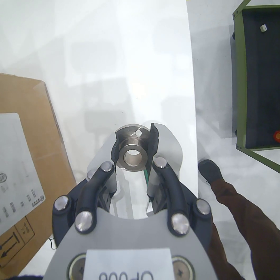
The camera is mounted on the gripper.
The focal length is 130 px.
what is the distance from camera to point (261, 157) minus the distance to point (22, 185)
about 34.7cm

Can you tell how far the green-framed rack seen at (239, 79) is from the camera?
about 58.8cm

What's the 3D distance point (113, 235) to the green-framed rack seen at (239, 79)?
about 79.4cm

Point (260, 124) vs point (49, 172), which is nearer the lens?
point (49, 172)

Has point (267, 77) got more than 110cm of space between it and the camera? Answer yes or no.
no

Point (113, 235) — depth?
about 5.6cm

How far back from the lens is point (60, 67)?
about 19.4cm

